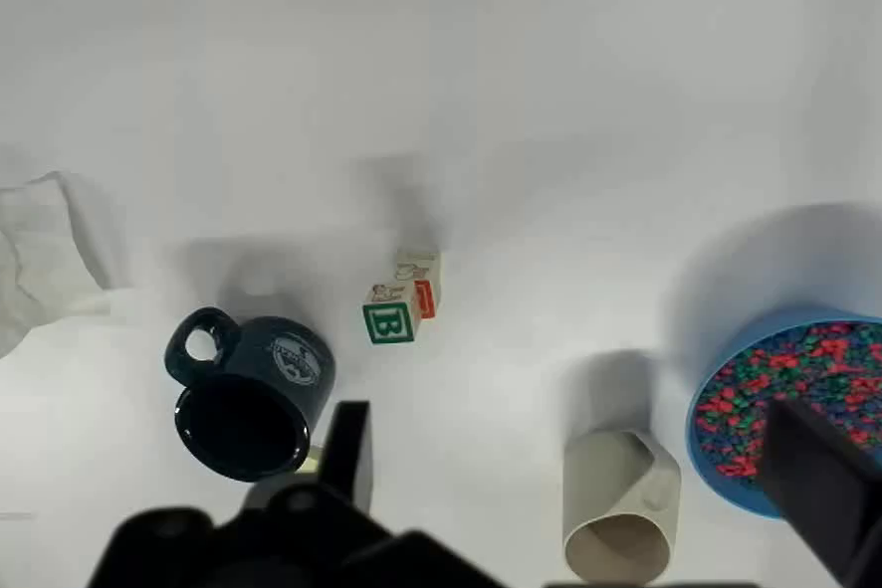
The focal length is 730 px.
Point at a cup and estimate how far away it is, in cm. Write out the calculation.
Pixel: (254, 397)
Endpoints: (214, 470), (266, 316)
Apparent span = sqrt((266 - 214)^2 + (470 - 316)^2) = 163 px
Physical span ≈ 12.5 cm
Depth = focal length * physical span / apparent span = 730 * 12.5 / 163 = 56.0 cm
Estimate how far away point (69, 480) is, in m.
0.754
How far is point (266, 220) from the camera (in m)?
0.557
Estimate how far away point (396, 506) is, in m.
0.693
